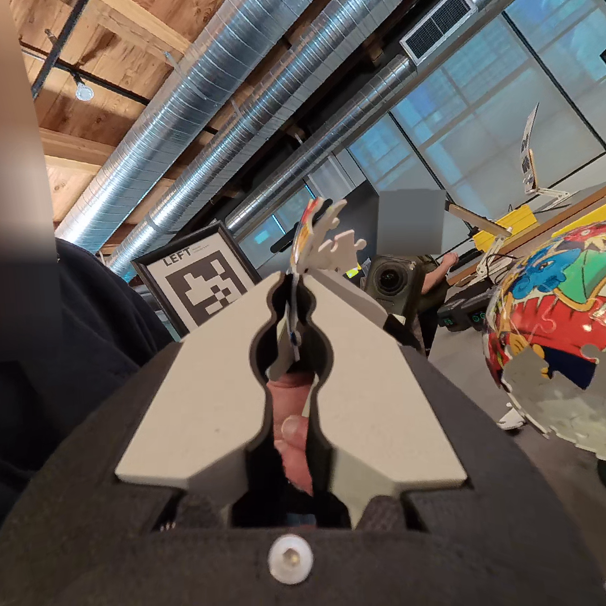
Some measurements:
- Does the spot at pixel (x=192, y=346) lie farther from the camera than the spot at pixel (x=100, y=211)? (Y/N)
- N
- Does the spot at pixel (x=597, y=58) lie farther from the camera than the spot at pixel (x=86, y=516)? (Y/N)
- Y
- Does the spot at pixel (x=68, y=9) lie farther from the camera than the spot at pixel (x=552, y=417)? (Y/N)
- Y
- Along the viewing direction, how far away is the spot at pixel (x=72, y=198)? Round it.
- Approx. 12 ft
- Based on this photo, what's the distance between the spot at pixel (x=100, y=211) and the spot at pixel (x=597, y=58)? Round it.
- Approx. 18 ft
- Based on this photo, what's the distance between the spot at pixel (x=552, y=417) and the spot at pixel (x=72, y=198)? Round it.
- Approx. 14 ft
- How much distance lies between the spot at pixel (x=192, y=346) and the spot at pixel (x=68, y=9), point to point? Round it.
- Approx. 11 ft
